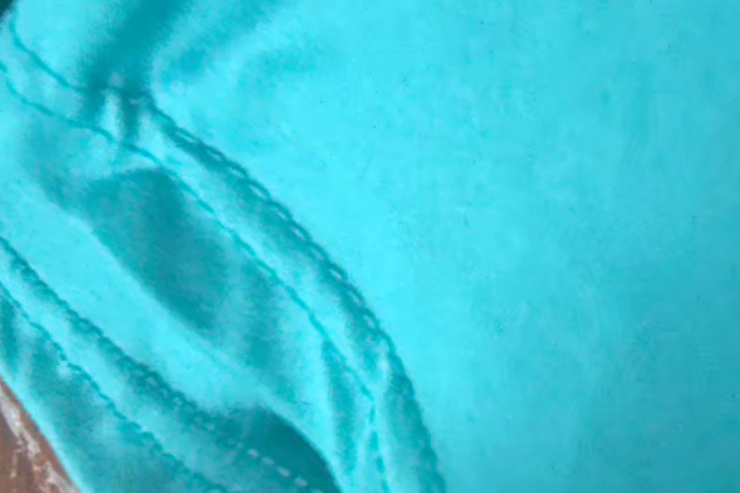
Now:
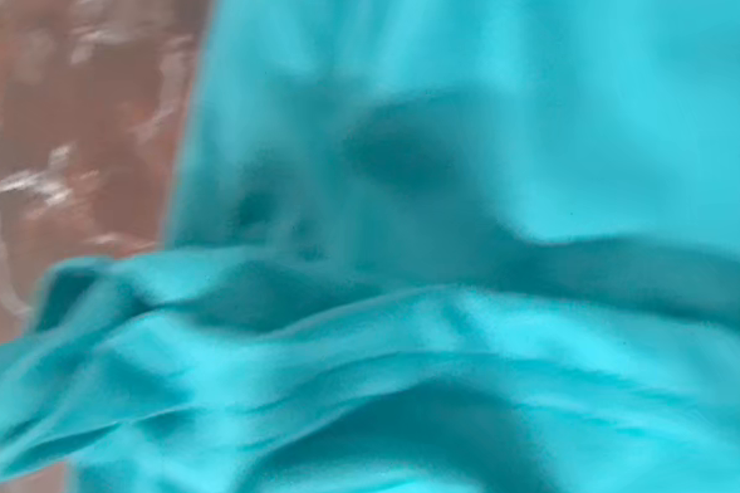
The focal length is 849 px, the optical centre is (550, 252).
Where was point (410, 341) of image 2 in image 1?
out of view
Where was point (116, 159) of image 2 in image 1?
out of view
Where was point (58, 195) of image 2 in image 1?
out of view
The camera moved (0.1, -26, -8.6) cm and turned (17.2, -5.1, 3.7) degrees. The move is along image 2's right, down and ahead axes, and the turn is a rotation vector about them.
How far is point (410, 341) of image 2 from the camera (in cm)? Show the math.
Same point in image 1: out of view, so can't triangulate
Estimated depth: about 15.2 cm
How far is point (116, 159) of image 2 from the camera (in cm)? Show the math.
Same point in image 1: out of view, so can't triangulate
Estimated depth: about 27.1 cm
